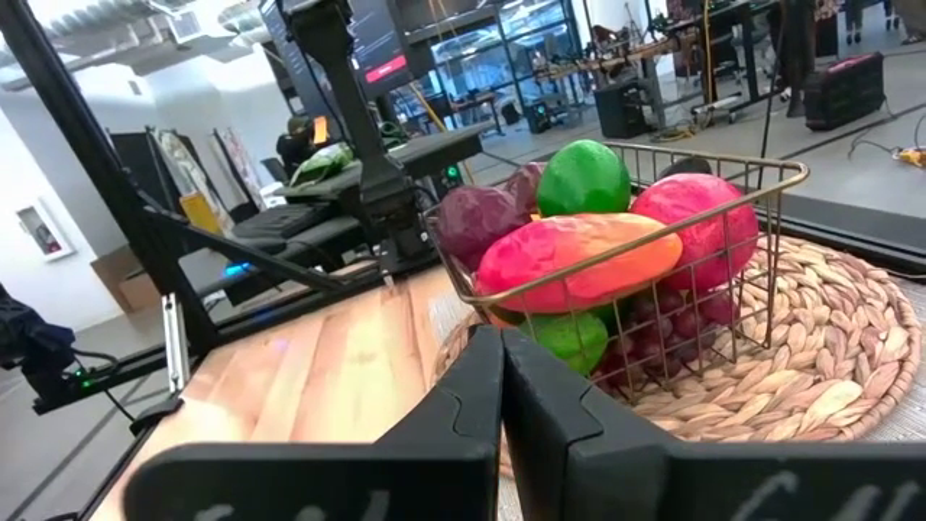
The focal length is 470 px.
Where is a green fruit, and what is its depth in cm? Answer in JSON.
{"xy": [583, 187], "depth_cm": 33.1}
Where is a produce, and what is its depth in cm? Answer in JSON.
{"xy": [557, 240], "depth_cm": 27.0}
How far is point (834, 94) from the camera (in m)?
3.155
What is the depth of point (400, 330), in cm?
58.2
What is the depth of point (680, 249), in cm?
28.1
